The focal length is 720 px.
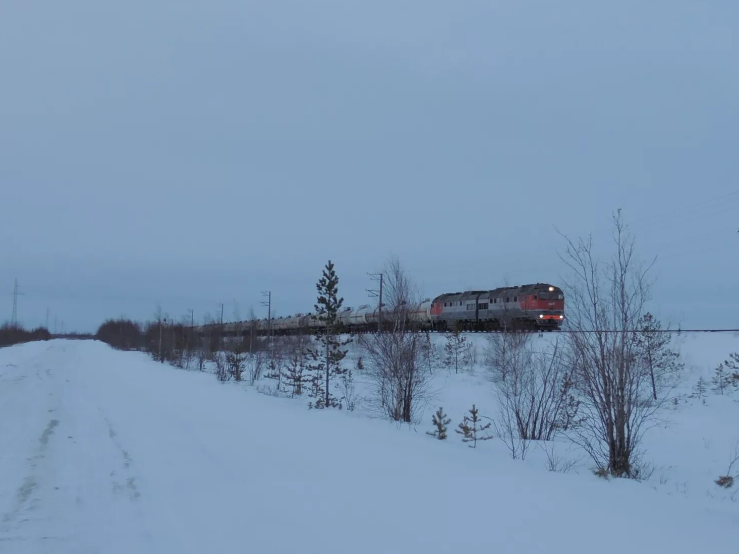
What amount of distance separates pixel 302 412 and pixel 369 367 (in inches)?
359

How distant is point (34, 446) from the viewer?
10.8 metres

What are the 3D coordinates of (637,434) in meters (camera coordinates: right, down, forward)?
(4.33, 2.56, 11.35)

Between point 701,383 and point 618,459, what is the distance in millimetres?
11752

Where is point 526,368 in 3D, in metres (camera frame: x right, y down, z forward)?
(3.38, 1.98, 15.33)

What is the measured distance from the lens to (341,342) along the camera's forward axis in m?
28.2

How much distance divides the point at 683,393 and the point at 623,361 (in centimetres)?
1200

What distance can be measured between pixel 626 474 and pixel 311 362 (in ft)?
52.8

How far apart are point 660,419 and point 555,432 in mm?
3489

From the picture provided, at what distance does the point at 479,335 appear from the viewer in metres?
33.7

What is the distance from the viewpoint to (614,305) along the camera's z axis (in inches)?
432

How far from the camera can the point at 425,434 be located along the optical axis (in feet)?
47.8

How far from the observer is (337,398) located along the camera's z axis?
23655 mm

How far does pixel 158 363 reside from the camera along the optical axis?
47898 millimetres

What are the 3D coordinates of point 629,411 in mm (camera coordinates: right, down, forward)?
(4061, 2098, 10977)

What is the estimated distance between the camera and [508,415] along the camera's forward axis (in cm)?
1574

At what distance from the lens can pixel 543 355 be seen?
15.9 metres

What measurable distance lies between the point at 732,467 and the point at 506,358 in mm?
5987
